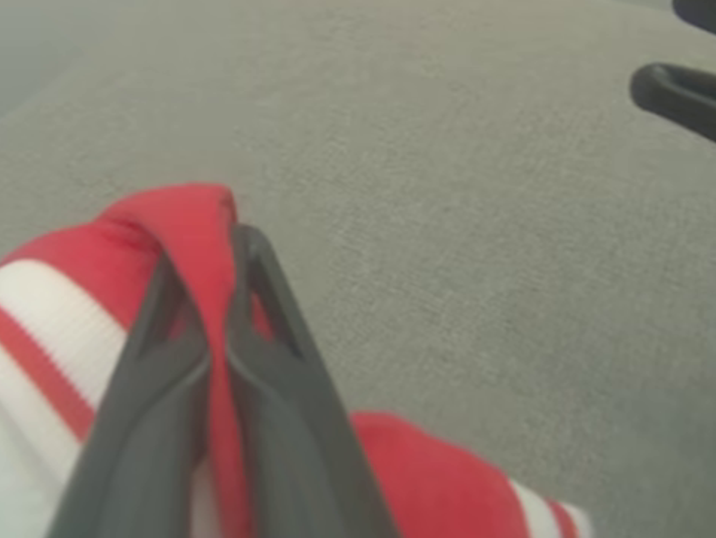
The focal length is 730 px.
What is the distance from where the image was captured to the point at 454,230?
0.353 metres

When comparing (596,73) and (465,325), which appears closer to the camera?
(465,325)

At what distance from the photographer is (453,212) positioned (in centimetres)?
36.1

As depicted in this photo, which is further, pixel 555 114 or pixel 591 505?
pixel 555 114

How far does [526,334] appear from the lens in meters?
0.315

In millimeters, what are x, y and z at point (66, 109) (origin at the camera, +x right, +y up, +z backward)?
(-175, 94, -419)

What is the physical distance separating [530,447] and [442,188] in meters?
0.137

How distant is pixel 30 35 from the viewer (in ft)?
2.231

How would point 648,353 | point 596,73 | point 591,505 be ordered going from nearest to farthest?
point 591,505, point 648,353, point 596,73

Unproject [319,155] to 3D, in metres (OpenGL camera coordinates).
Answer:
(-0.020, 0.058, -0.386)

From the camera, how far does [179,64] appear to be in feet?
1.491

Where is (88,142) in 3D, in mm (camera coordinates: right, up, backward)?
(-151, 69, -394)

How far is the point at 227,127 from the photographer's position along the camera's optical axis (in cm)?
40.3

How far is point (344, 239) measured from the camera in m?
0.343

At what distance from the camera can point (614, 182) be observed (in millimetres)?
385

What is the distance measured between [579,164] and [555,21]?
0.530 ft

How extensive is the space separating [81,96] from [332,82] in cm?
15.7

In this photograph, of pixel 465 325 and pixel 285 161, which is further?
pixel 285 161

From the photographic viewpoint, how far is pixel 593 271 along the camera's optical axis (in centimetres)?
34.2

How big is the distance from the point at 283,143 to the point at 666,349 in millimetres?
199

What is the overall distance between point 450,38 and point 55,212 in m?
0.283

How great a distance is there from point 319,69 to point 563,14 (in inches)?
7.15

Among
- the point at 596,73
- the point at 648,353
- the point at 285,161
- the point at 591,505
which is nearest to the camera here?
the point at 591,505
